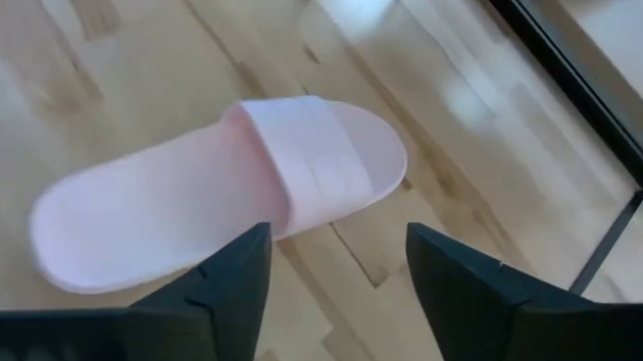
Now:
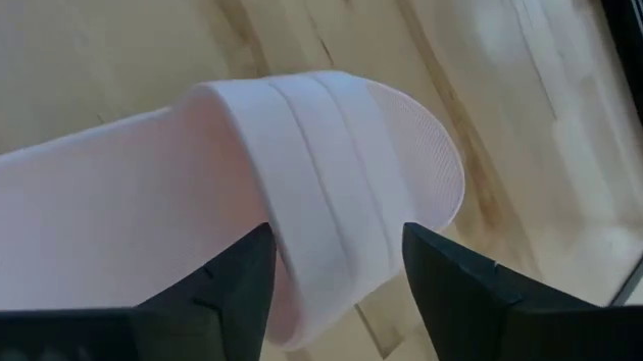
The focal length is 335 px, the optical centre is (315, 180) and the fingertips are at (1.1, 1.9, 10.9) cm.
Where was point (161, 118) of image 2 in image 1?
[212, 130]
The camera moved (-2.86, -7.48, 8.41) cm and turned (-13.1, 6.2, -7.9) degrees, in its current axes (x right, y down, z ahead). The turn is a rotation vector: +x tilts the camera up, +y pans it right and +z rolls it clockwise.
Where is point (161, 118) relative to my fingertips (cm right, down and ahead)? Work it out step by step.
In image 1: (212, 130)
Lens distortion: small
With the camera's turn undone = (212, 130) rotated by (13.1, -6.2, 7.9) degrees = (176, 25)
Disparity in y = 25 - 118 = -93 px
Pixels from centre = 25 - 180 = -155 px
Depth = (focal length * move down - pixels from centre * move ahead) / disparity = (335 * (-7.48) - (-155) * 8.41) / (-93) = (-2505.8 - (-1303.55)) / (-93) = -1202.25 / (-93) = 12.9 cm
Right of the camera = (x - centre x) * depth / focal length = (161 - 315) * 12.9 / 335 = -5.9 cm
Down from the camera = (y - centre y) * depth / focal length = (118 - 180) * 12.9 / 335 = -2.4 cm
Offset = (right, down, depth) - fingertips = (-5.9, -2.4, 12.9) - (1.1, 1.9, 10.9) = (-7.0, -4.3, 2.0) cm
Would the fingertips close on that exact spot? no
